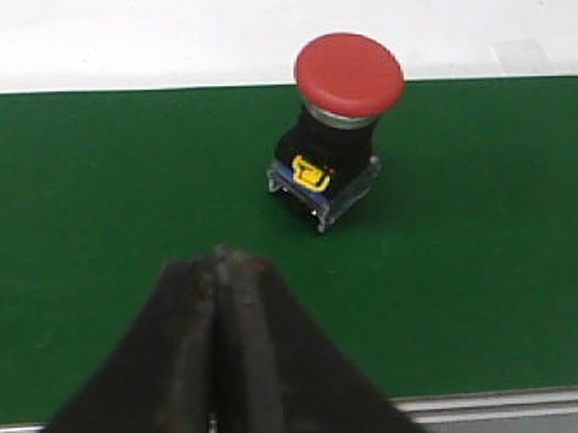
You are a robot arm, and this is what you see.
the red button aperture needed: 4 cm
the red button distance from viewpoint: 28 cm
